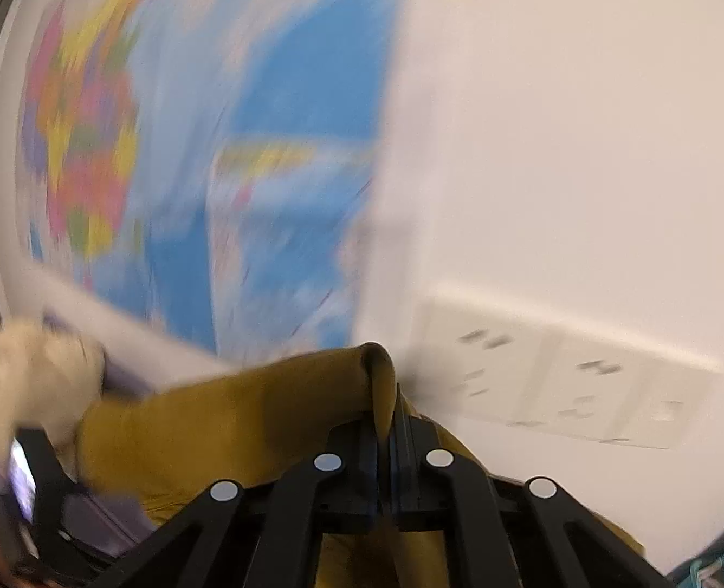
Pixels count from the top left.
Can you tell if the surface at x=255, y=184 is more than 0.13 metres away from the camera? Write 1 for yes and 0 for no.
Answer:
1
Distance between the surface at x=487, y=282 and the surface at x=664, y=319 please
Answer:
0.150 metres
What's the distance to the surface at x=569, y=292 from the camera position?
Answer:
0.197 metres
